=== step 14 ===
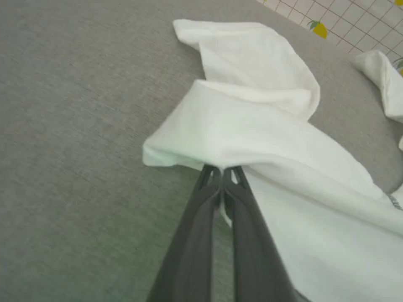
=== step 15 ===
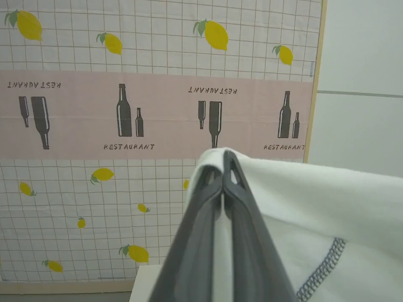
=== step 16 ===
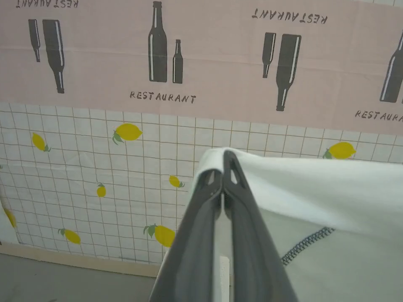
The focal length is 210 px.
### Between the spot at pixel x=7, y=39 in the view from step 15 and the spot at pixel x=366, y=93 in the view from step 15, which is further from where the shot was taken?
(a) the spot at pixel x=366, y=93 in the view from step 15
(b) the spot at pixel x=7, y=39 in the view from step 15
(a) the spot at pixel x=366, y=93 in the view from step 15

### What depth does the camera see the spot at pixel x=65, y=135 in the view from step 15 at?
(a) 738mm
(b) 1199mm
(a) 738mm

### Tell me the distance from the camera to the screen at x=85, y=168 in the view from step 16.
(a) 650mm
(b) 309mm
(a) 650mm

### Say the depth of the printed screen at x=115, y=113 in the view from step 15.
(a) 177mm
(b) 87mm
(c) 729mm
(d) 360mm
(c) 729mm

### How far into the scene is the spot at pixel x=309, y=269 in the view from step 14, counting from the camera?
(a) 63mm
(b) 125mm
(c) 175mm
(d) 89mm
(b) 125mm

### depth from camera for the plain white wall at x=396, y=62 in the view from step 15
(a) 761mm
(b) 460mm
(a) 761mm

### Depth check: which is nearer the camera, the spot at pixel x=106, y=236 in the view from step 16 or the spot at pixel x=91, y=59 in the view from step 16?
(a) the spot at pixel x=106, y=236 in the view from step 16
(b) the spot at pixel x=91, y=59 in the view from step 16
(b) the spot at pixel x=91, y=59 in the view from step 16

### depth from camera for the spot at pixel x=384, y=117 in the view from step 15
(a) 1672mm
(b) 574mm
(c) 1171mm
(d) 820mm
(d) 820mm

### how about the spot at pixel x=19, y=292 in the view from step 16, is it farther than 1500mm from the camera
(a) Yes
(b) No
(b) No

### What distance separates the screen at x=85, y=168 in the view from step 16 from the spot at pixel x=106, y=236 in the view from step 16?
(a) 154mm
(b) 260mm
(b) 260mm

